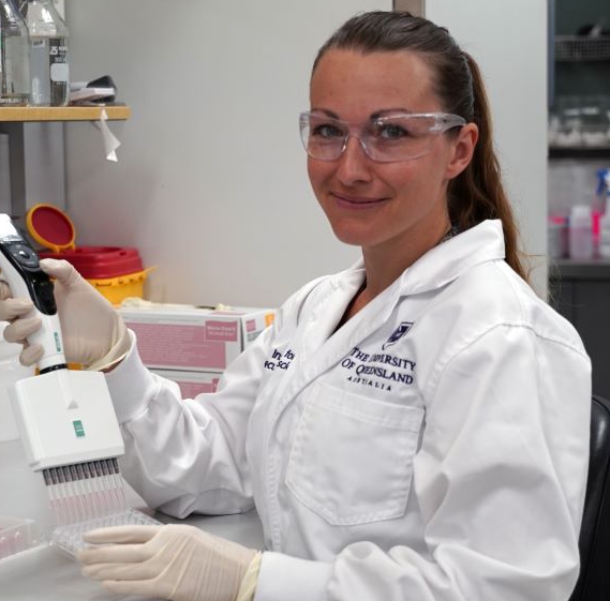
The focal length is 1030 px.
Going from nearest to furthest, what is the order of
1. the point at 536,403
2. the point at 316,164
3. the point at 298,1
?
the point at 536,403 < the point at 316,164 < the point at 298,1

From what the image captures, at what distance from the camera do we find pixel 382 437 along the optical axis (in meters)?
1.20

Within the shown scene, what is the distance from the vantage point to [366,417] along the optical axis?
3.98ft

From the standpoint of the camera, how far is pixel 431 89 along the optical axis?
1274mm

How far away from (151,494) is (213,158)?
85cm

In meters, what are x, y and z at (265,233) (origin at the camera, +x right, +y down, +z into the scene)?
(-0.08, -0.13, 2.04)

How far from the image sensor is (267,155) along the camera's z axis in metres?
2.01

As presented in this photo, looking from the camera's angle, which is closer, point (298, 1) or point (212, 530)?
point (212, 530)

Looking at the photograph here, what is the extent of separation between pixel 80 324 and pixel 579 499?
0.71 meters

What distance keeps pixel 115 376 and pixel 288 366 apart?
24 cm

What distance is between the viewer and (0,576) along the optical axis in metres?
1.22

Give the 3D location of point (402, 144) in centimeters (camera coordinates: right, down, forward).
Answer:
(12, -19, 125)

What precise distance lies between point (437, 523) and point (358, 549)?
10cm

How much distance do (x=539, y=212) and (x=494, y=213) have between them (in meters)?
1.10

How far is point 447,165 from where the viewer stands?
132cm

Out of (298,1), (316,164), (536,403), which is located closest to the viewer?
(536,403)

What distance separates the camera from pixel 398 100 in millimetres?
1249

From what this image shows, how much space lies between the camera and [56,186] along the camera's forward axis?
2.20 metres

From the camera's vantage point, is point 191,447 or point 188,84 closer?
point 191,447

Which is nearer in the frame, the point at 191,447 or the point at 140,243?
the point at 191,447

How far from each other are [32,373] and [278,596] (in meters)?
0.81

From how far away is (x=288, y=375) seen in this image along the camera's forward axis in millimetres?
1347

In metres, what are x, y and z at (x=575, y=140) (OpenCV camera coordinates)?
(1.04, -0.62, 4.00)
